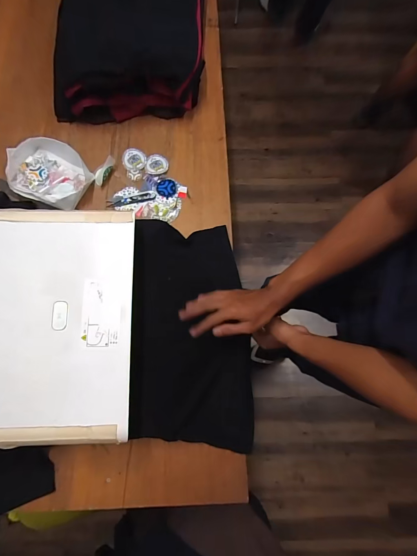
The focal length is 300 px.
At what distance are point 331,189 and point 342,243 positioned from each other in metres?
1.363

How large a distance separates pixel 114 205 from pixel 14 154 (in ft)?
0.860

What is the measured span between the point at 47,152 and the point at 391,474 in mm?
1816

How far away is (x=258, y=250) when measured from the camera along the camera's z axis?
1555mm

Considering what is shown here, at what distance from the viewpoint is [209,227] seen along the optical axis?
0.733 m

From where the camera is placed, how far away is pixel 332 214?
1615 mm

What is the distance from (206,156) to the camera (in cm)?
78.5

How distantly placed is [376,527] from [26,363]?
157.1 centimetres

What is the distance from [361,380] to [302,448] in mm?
1117

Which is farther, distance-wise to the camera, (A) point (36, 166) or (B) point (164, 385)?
(A) point (36, 166)

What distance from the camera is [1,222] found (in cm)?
52.8

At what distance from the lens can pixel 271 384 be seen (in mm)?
1380

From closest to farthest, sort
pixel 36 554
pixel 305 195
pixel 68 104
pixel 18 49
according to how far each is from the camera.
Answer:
pixel 68 104, pixel 18 49, pixel 36 554, pixel 305 195

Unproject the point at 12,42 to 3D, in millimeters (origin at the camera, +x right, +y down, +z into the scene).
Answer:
(-597, -711, 918)

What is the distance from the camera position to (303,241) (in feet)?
5.209

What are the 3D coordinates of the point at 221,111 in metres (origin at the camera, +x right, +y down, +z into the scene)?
(0.033, -0.461, 0.862)

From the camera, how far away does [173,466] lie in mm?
591

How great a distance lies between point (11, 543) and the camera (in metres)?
1.144

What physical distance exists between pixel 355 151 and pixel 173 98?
1341 mm

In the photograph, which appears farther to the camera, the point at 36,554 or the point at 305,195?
the point at 305,195

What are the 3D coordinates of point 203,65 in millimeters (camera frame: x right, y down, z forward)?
(-16, -556, 816)

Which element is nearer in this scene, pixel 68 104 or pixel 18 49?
pixel 68 104

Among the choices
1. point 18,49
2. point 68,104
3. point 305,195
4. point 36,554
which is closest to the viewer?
point 68,104
